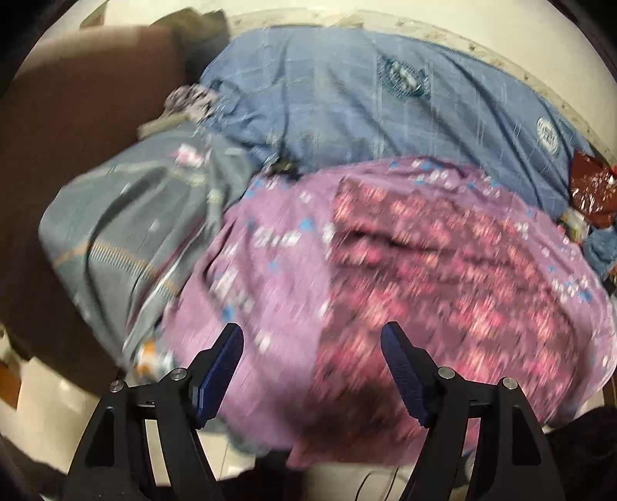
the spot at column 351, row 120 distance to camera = 55 cm
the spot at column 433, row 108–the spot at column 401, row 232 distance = 43 cm
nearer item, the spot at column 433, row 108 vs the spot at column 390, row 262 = The spot at column 390, row 262
